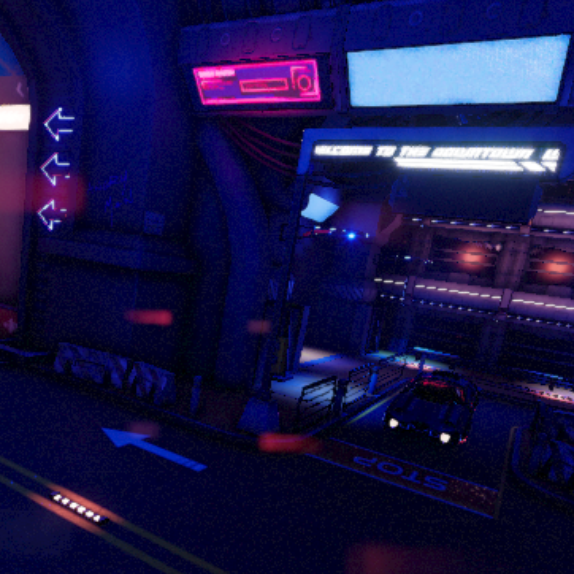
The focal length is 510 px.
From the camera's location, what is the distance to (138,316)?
1505 cm

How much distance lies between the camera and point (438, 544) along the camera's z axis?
883cm

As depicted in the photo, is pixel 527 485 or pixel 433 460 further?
pixel 433 460

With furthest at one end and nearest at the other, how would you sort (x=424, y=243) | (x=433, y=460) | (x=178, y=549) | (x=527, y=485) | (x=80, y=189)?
(x=424, y=243)
(x=80, y=189)
(x=433, y=460)
(x=527, y=485)
(x=178, y=549)

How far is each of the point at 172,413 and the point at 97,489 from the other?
4518 mm

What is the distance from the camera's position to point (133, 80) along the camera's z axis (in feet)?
50.1

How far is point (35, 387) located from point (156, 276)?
4.91 metres

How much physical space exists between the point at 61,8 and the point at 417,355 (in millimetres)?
23872

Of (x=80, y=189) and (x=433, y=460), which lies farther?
(x=80, y=189)

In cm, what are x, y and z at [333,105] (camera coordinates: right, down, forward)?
(107, -460, 1466)

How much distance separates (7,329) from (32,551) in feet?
44.8

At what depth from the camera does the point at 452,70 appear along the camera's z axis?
13.1m

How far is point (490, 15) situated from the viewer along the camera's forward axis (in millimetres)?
12402

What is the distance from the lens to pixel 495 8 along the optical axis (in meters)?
12.4

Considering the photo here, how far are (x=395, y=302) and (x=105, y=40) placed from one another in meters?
22.8

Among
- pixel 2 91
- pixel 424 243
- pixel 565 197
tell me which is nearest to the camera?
pixel 2 91

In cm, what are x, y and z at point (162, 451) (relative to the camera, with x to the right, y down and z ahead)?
(-276, 364, 1053)

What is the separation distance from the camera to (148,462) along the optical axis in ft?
32.1

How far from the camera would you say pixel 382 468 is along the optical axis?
12149 mm

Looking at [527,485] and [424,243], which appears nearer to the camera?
[527,485]

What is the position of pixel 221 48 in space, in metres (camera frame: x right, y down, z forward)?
(-1.95, -6.37, 15.06)

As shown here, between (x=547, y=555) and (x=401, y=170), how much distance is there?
790 cm

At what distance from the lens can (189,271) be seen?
16691 mm
